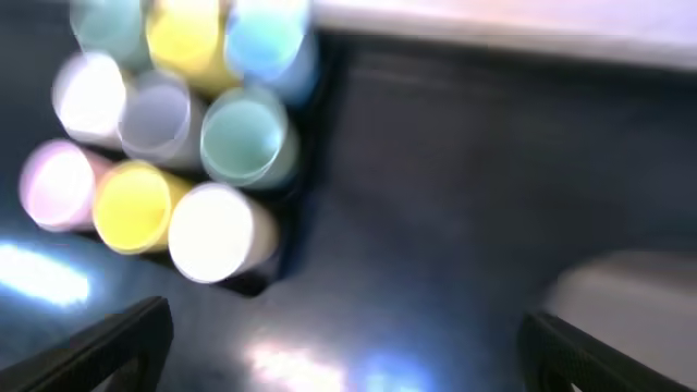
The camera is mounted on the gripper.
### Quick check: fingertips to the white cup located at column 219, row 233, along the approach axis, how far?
About 6.4 in along the axis.

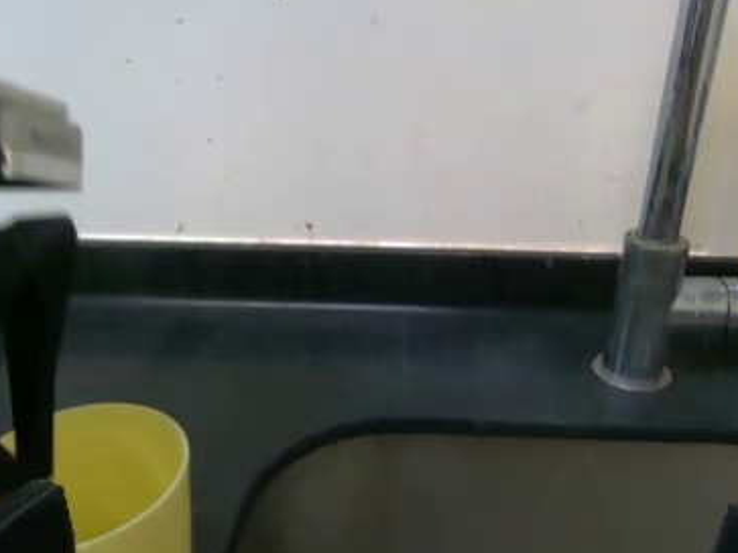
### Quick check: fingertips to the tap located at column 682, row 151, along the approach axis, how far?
About 11.1 in along the axis.

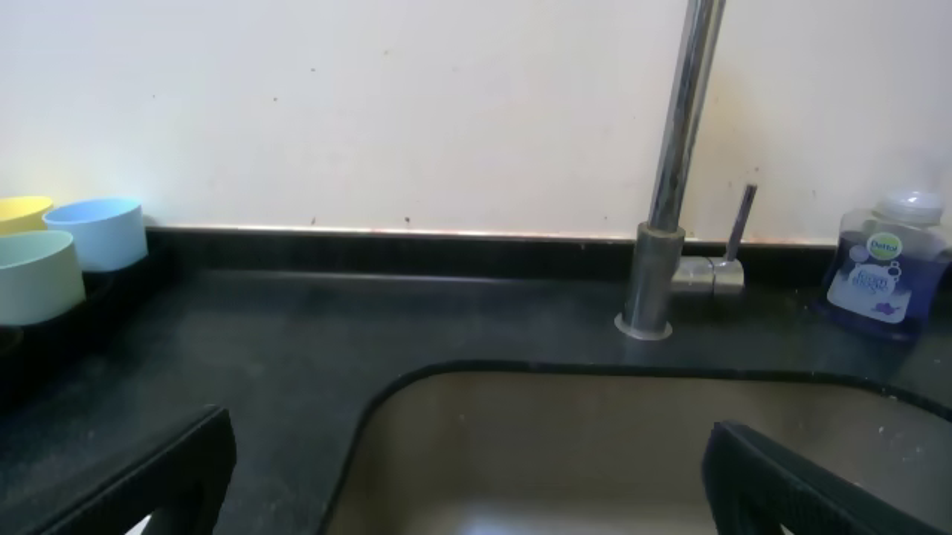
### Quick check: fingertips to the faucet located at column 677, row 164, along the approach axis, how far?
About 11.1 in along the axis.

